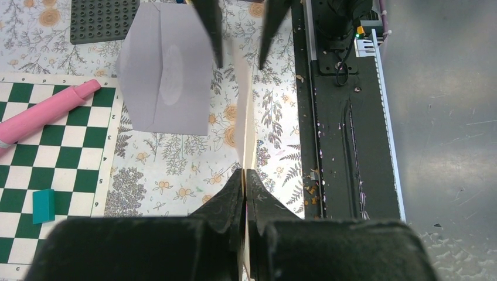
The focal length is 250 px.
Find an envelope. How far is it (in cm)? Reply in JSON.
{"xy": [164, 60], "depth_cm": 42.3}
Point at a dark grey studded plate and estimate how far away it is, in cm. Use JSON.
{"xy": [102, 17], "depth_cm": 47.6}
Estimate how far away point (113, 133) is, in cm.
42.8
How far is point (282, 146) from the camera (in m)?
0.428
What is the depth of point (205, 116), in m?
0.435
